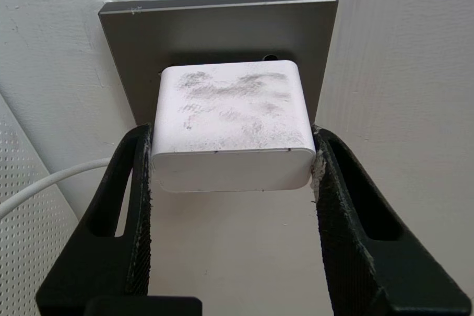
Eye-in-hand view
For the small white cube adapter, is its width over 3 inches? (Y/N)
Answer:
N
How far away from the viewer does the dark grey wall socket sit? No need to be exact.
Answer:
Around 5 inches
